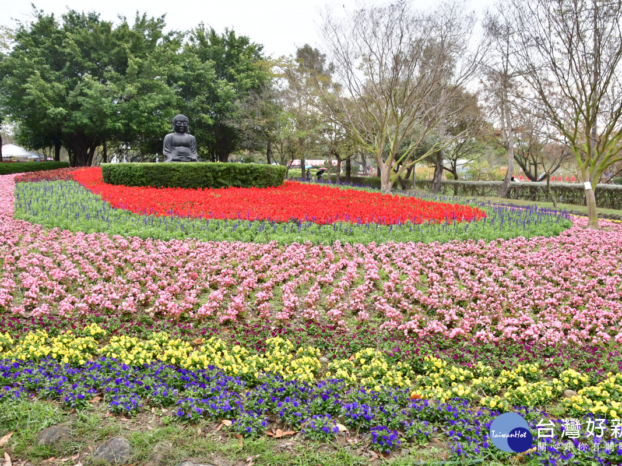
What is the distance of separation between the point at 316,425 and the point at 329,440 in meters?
0.12

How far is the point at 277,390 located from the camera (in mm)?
2958

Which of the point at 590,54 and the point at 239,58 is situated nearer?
the point at 590,54

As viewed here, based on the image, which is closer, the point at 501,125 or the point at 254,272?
the point at 254,272

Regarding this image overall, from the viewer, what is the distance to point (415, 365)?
3552 millimetres

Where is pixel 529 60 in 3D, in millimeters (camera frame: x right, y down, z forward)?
(4919, -3898, 9363)

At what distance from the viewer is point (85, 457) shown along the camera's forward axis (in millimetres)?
2436

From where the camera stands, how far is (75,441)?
8.26 ft

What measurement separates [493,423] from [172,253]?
17.5 feet

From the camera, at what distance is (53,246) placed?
6679mm

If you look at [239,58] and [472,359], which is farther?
[239,58]

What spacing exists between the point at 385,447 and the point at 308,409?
556 millimetres

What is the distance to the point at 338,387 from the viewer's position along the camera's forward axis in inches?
119

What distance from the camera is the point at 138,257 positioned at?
6.09 m

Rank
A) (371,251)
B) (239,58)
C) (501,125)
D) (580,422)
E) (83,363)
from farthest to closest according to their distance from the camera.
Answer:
(239,58)
(501,125)
(371,251)
(83,363)
(580,422)

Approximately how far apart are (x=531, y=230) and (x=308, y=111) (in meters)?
16.6

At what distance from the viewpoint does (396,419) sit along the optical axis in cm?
264

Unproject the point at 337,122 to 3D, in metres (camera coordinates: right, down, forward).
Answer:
(1.14, -4.69, 17.72)

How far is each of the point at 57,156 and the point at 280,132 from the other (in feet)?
61.3

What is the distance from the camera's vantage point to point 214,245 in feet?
22.7

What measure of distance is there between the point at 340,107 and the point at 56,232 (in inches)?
597

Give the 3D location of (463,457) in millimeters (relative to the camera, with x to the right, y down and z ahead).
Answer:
(872, 1282, 2372)

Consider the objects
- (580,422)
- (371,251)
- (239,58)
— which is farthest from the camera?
(239,58)
